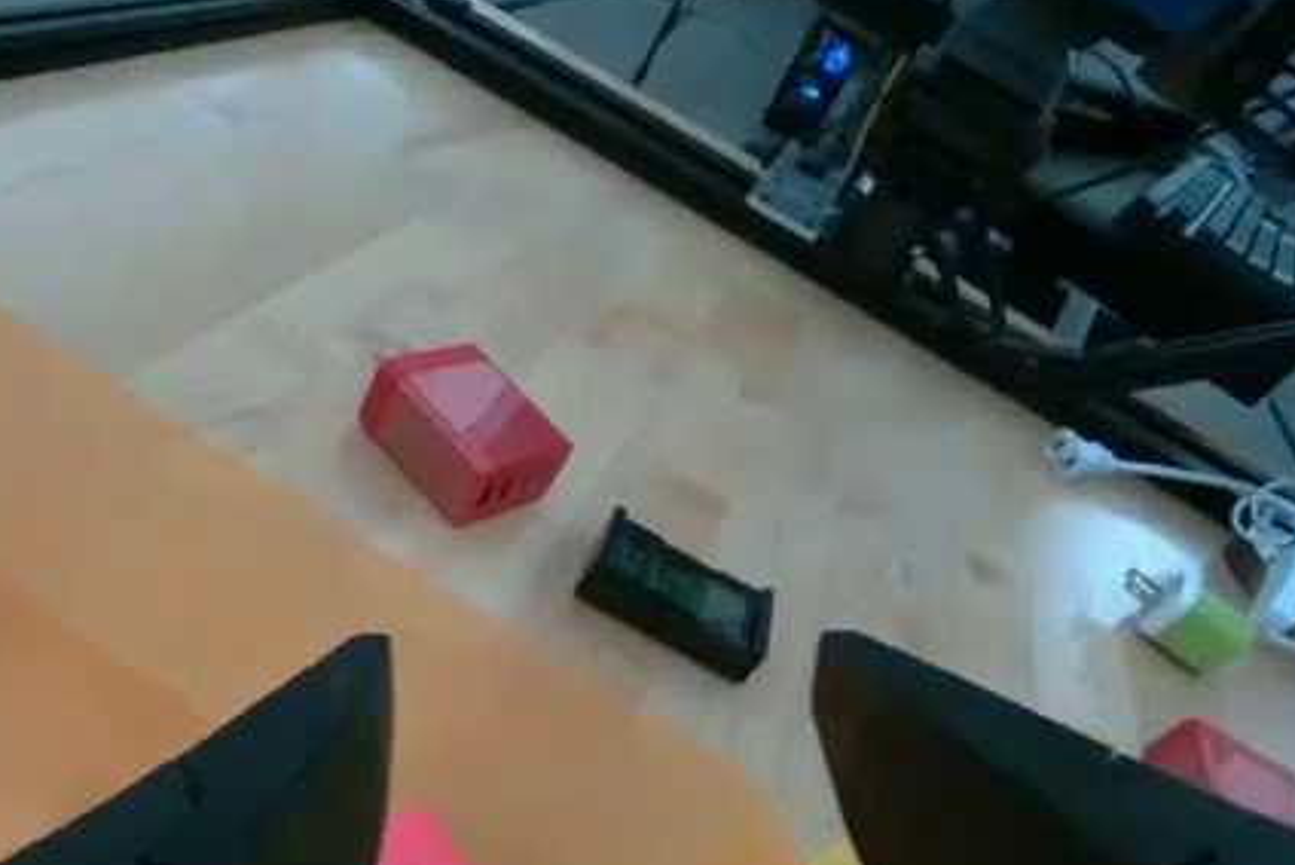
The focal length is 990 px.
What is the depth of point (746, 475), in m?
0.414
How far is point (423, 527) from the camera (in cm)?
31.3
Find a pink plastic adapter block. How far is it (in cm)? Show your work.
Pixel: (471, 438)
Endpoints: (392, 357), (531, 504)
Apparent size = sqrt((531 - 392)**2 + (504 - 357)**2) = 202 px
Physical size ~ 6.7 cm
Distance = focal length * physical size / apparent size = 990 * 6.7 / 202 = 32.8 cm
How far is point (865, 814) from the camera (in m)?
0.094
